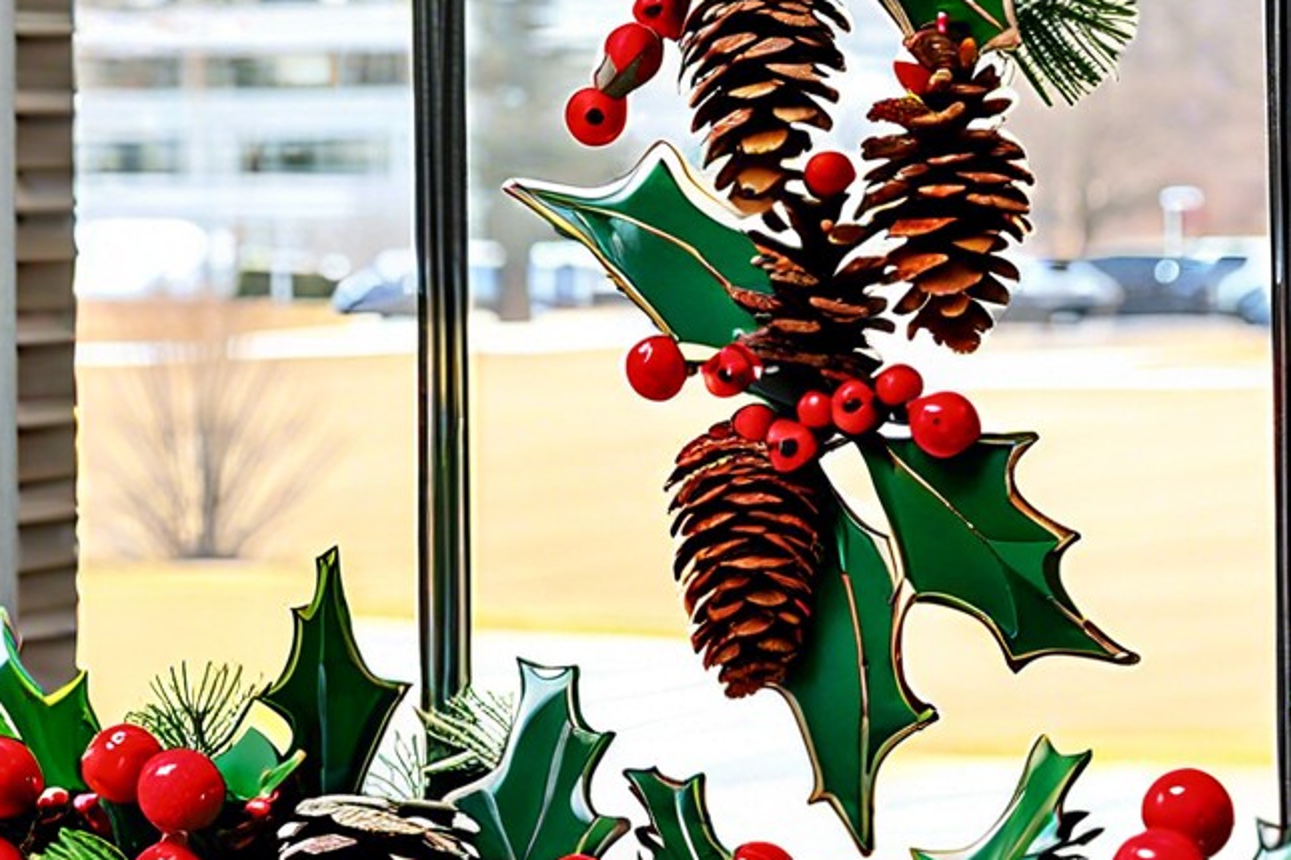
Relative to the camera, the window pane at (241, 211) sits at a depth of 1.18 metres.
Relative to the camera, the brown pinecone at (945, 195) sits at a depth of 0.97 metres.
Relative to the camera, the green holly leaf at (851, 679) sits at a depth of 1.00 metres.
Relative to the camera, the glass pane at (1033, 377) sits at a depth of 1.05 metres.
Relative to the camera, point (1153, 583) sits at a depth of 1.04 metres.
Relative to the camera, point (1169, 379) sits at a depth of 1.03 metres.
